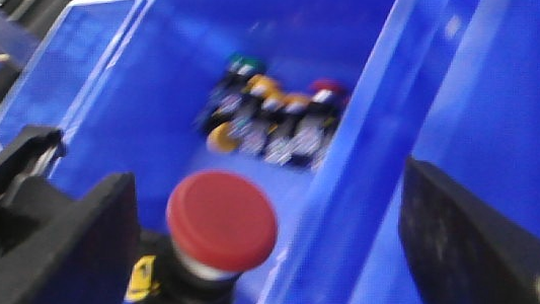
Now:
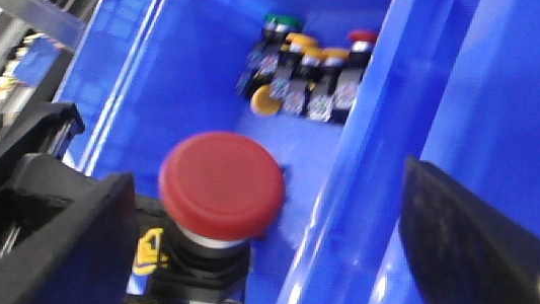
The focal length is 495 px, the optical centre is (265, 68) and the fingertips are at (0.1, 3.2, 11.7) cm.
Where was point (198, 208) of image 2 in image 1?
[201, 234]
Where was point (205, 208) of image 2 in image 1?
[207, 235]
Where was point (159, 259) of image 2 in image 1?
[151, 287]
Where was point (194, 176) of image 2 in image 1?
[198, 208]
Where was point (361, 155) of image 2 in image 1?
[331, 201]
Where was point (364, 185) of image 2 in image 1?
[332, 229]
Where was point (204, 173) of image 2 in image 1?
[207, 203]
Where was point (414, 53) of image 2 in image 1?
[384, 110]
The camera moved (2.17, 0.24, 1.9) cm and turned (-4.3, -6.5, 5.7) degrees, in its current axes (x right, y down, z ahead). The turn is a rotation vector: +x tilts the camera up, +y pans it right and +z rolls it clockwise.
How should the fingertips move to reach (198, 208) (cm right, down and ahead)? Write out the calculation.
In image 1: (201, 234)
Lens distortion: small
Corrected for the turn = (201, 234) rotated by (4.3, 6.5, -5.7) degrees = (273, 195)
Shift in x = 273 - 198 = 75 px
Pixels from centre = 273 - 265 = 8 px
Depth = (focal length * move right - pixels from centre * move ahead) / shift = (495 * 2.17 - 8 * 1.9) / 75 = (1074.15 - 15.2) / 75 = 1058.95 / 75 = 14.1 cm
Right of the camera = (x - centre x) * depth / focal length = (198 - 265) * 14.1 / 495 = -1.9 cm
Down from the camera = (y - centre y) * depth / focal length = (208 - 68) * 14.1 / 495 = 4.0 cm
Offset = (right, down, depth) - fingertips = (-1.9, 4.0, 14.1) - (0.1, 3.2, 11.7) = (-2.0, 0.8, 2.4) cm
Would closing now pinch that exact spot? no
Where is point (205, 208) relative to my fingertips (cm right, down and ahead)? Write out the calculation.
In image 1: (207, 235)
Lens distortion: small
Corrected for the turn = (207, 235) rotated by (4.3, 6.5, -5.7) degrees = (279, 196)
Shift in x = 279 - 205 = 74 px
Pixels from centre = 279 - 265 = 14 px
Depth = (focal length * move right - pixels from centre * move ahead) / shift = (495 * 2.17 - 14 * 1.9) / 74 = (1074.15 - 26.6) / 74 = 1047.55 / 74 = 14.2 cm
Right of the camera = (x - centre x) * depth / focal length = (205 - 265) * 14.2 / 495 = -1.7 cm
Down from the camera = (y - centre y) * depth / focal length = (208 - 68) * 14.2 / 495 = 4.0 cm
Offset = (right, down, depth) - fingertips = (-1.7, 4.0, 14.2) - (0.1, 3.2, 11.7) = (-1.8, 0.8, 2.5) cm
Would closing now pinch that exact spot? no
